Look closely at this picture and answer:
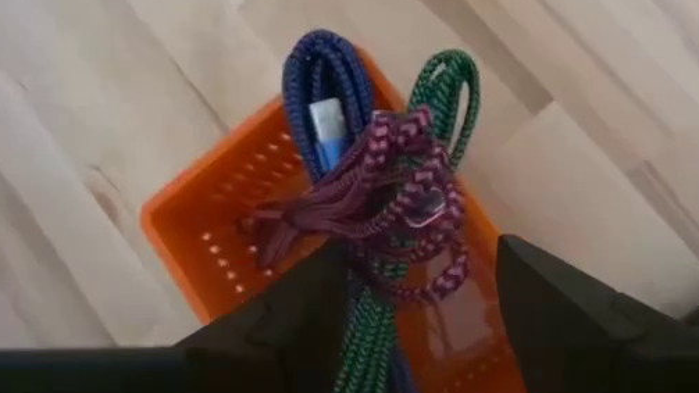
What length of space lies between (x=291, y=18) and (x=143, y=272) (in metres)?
0.169

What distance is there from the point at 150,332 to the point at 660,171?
288 mm

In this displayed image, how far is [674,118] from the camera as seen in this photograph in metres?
0.199

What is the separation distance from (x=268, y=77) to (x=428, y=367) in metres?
0.174

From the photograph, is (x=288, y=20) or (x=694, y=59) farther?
(x=288, y=20)

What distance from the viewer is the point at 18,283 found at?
0.297 m

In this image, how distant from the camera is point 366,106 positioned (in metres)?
0.138

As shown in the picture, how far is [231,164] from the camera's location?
0.617ft

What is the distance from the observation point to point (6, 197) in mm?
297

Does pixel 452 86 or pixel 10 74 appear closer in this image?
pixel 452 86

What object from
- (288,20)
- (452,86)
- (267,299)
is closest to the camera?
(267,299)

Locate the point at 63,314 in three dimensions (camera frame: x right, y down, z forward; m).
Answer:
(-0.174, 0.072, 0.290)

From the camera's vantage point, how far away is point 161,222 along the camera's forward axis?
18.8 cm

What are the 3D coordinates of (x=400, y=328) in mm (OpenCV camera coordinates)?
(26, 66, 229)

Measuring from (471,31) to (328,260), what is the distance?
176mm

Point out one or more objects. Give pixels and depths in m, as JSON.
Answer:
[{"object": "orange basket", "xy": [206, 238], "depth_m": 0.205}]

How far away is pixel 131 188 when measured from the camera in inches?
10.78

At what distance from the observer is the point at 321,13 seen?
0.239 meters
